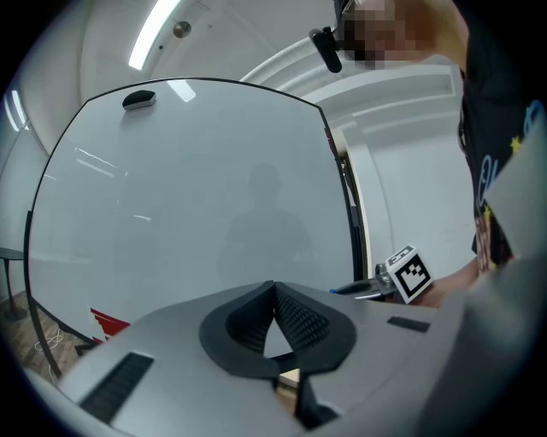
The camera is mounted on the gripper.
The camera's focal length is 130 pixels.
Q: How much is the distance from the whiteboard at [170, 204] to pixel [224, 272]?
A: about 177 millimetres
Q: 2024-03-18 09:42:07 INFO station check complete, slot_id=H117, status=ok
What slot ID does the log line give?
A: The slot ID is H117.
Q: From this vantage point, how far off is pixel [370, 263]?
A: about 516 millimetres
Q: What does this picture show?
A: It shows a fisheye view from a gripper facing a large whiteboard, with a person standing to the right.
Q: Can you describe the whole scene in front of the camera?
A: A large whiteboard stands in a bright room with white walls and lights on the ceiling. A person in a dark shirt is on the right, near a device with a black-and-white square marker on it. Dark gripper fingers are at the bottom of the view.
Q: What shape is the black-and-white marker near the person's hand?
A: The marker is square.
